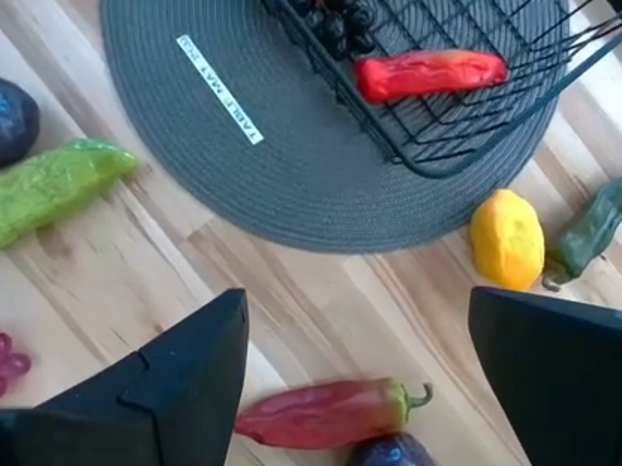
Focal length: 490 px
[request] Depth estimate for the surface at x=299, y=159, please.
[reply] 37.3cm
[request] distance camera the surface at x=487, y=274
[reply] 36.0cm
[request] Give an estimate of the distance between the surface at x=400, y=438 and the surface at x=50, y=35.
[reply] 38.8cm
